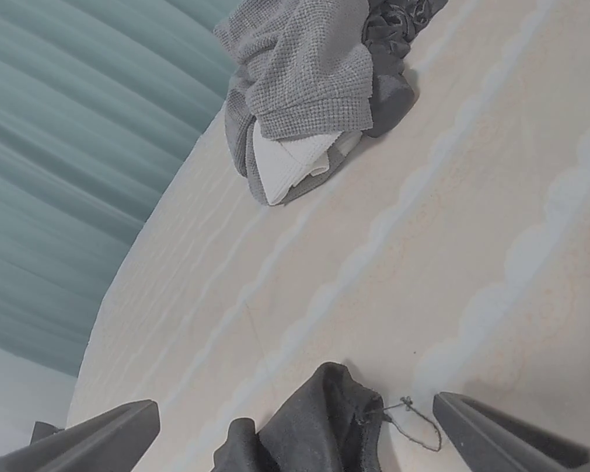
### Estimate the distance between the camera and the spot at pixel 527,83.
about 0.130 meters

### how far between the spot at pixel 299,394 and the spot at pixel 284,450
about 0.029 meters

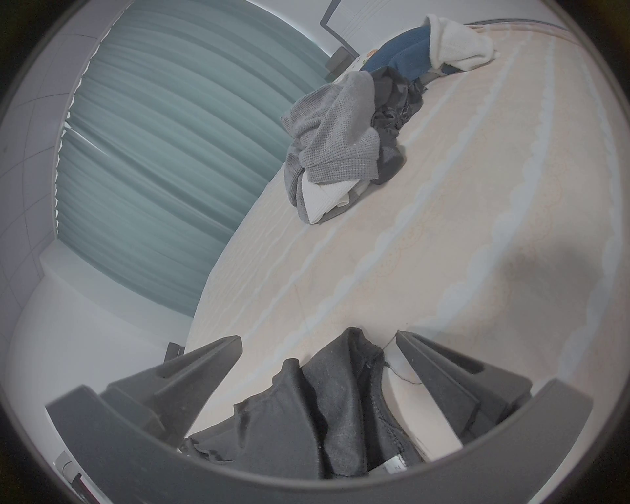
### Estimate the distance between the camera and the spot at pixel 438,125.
about 0.148 meters

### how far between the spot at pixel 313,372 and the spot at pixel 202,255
about 1.876 meters

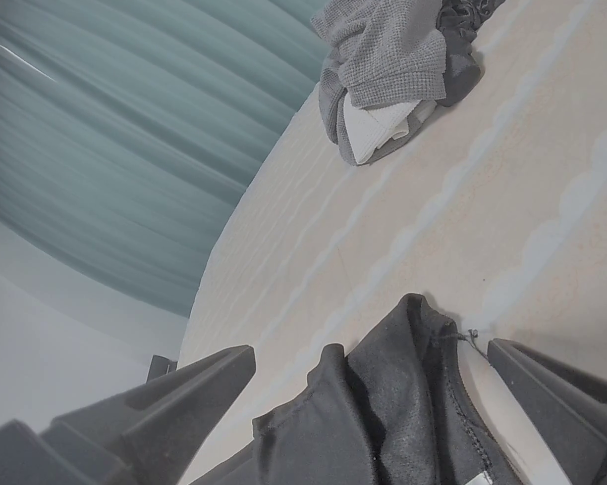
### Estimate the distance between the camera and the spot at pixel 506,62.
about 0.128 meters

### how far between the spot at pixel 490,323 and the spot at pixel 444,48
about 0.200 meters

